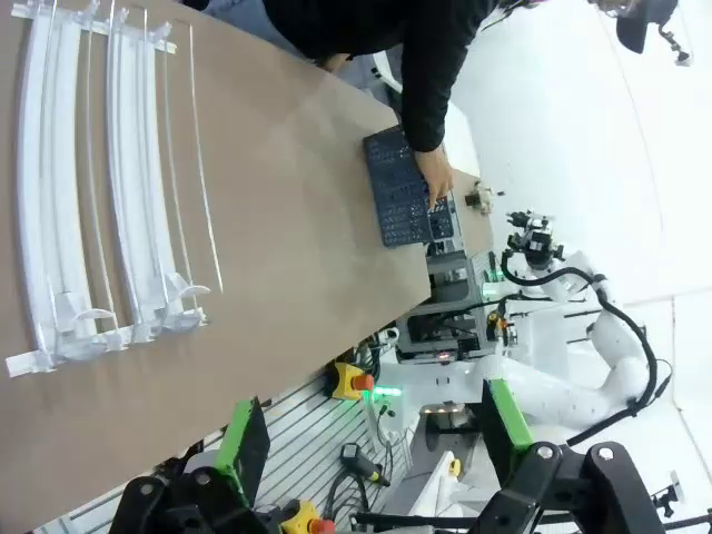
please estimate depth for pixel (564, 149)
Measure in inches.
142.8 inches
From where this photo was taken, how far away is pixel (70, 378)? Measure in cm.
30.1 centimeters
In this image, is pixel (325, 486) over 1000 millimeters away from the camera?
no
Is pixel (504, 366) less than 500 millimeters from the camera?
no
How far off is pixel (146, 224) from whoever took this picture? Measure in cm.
39.7 centimeters
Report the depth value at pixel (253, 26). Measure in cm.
66.9 centimeters
